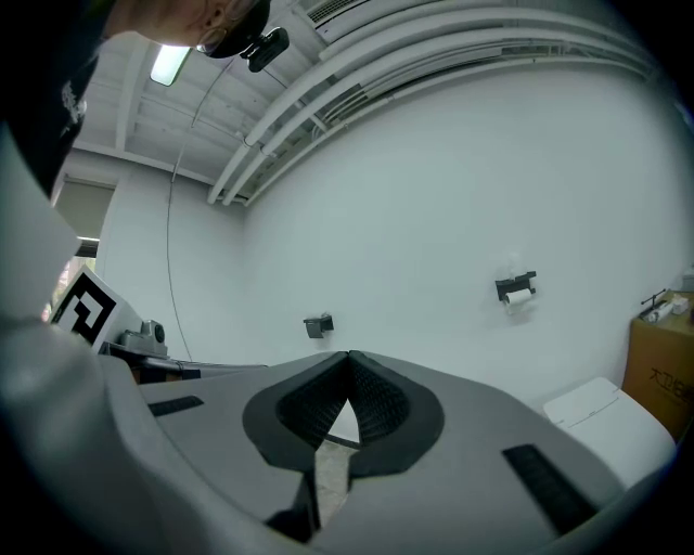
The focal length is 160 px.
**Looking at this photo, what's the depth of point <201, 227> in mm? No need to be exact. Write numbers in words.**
one thousand four hundred twenty millimetres

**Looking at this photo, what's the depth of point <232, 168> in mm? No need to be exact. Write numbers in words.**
one thousand two hundred two millimetres

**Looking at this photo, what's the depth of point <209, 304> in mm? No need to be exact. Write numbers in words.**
one thousand three hundred forty-eight millimetres

